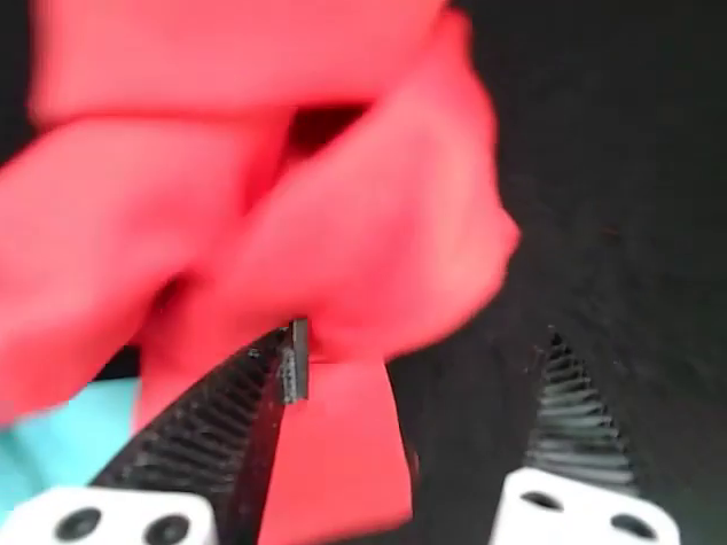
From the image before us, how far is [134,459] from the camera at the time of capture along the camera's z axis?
0.274ft

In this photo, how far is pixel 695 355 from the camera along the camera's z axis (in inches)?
6.12

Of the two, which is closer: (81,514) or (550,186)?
(81,514)

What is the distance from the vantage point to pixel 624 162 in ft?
0.453

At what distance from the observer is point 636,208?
0.463ft

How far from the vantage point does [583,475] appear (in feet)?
0.276

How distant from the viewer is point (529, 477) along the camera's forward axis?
0.080 meters

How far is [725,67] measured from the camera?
132mm

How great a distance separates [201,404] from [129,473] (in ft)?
0.062

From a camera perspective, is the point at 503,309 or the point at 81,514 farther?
the point at 503,309

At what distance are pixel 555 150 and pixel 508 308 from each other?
1.80 inches

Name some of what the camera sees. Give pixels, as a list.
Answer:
- cyan shirt (53, 445)
- red shirt (283, 192)

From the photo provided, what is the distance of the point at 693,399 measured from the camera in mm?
159

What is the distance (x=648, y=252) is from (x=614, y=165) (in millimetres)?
26

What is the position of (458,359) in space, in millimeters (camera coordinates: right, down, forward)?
(29, 26, 159)

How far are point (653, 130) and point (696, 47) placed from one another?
2.2 cm

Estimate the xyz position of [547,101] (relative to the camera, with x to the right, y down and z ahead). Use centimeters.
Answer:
(4.7, -4.4, 13.5)
